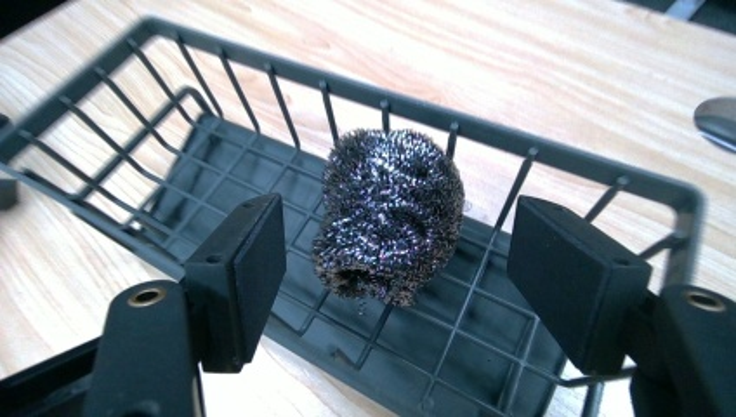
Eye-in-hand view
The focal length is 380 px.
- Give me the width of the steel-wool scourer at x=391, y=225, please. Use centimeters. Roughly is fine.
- 5 cm
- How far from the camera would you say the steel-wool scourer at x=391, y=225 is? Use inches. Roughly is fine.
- 5 in
